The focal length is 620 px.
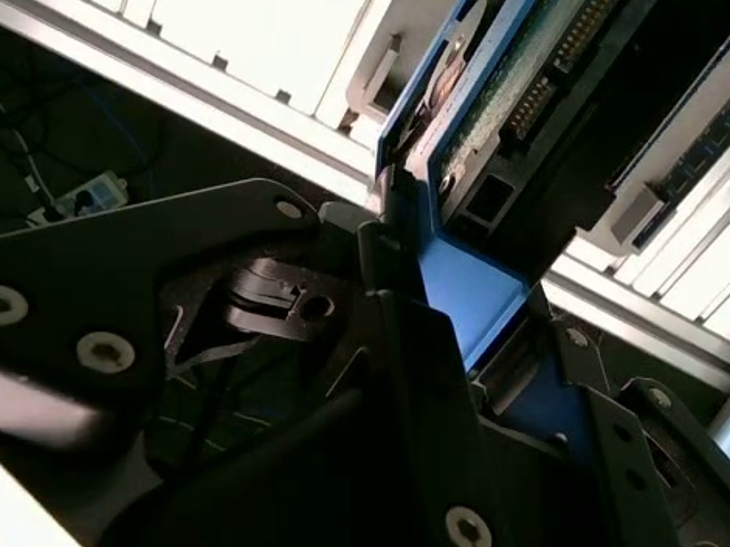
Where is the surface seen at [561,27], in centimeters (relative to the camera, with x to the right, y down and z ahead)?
(3.8, -4.7, 11.4)

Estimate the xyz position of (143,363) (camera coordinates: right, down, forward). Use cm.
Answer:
(-2.5, 1.0, 7.1)

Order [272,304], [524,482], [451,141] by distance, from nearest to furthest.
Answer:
1. [524,482]
2. [272,304]
3. [451,141]

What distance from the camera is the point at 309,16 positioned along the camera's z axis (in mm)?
340

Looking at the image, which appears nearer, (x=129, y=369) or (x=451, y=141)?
(x=129, y=369)

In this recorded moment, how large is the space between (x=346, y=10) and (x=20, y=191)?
124.9 centimetres

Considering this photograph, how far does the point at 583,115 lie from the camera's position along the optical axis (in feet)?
0.37

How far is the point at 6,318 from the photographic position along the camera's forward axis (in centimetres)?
6.9

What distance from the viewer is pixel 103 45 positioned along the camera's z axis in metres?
0.36

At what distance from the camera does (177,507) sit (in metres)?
0.06

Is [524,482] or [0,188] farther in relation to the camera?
[0,188]

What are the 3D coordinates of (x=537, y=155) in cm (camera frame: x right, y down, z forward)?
(3.4, -2.3, 11.9)

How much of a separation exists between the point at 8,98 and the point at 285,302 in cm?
139.0

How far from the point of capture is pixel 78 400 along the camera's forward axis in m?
0.07

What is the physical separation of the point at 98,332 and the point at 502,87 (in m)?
0.10

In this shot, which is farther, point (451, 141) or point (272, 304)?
point (451, 141)

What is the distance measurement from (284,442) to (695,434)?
0.256ft

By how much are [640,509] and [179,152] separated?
51.64 inches

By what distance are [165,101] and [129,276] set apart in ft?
1.04

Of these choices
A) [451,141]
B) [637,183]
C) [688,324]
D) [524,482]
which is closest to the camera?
[524,482]

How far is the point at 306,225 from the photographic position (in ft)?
0.36

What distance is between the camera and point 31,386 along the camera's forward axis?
0.06 m

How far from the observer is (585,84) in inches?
4.37
